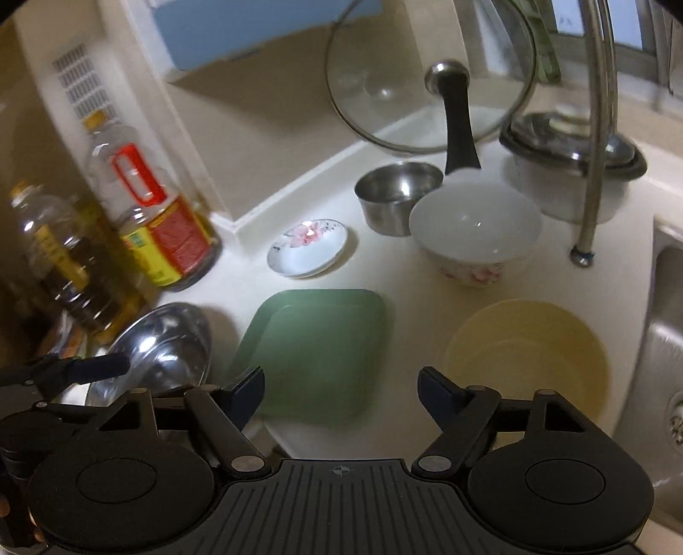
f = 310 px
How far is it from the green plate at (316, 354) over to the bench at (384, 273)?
Around 118 millimetres.
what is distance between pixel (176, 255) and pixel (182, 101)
Looks like 212 millimetres.
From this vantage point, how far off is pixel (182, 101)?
291 millimetres from the camera.
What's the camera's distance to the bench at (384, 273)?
The camera is 345 millimetres from the bench at (384, 273).
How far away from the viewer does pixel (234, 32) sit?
Depth: 228 millimetres.
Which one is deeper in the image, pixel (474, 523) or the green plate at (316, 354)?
The green plate at (316, 354), it's more distant.
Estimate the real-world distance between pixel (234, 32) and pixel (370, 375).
About 356 millimetres apart.
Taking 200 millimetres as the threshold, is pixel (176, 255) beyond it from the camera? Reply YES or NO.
YES
